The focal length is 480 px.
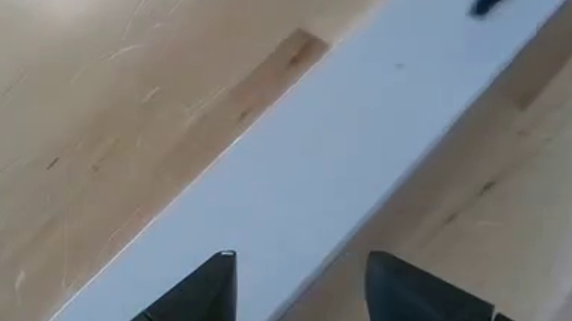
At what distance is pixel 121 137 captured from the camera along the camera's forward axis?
186 mm

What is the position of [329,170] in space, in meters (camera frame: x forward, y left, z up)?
(0.174, -0.015, -0.004)

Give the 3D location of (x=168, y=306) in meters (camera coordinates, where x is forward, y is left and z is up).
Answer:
(0.073, 0.018, -0.023)

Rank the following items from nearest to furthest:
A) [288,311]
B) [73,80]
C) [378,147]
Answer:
[288,311]
[378,147]
[73,80]

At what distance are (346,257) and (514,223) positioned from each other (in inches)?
2.21

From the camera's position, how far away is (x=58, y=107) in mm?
194

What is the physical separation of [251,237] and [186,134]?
49 millimetres

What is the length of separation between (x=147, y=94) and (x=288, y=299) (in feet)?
0.33

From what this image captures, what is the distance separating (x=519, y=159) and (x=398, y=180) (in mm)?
42

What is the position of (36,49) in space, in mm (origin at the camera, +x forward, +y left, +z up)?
(209, 111, 49)

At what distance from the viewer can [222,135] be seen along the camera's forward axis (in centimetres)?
18.3

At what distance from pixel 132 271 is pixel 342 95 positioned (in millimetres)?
101

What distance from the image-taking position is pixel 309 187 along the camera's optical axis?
171 mm

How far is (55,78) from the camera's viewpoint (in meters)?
0.20

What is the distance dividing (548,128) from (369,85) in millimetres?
65

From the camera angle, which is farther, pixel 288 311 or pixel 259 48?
pixel 259 48

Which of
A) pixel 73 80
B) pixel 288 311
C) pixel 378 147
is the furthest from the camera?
pixel 73 80

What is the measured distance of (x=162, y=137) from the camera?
18.5cm

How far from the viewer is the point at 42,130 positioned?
190mm

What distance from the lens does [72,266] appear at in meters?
0.16

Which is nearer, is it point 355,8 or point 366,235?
point 366,235

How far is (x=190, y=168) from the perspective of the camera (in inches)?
6.99

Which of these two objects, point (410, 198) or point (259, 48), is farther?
point (259, 48)
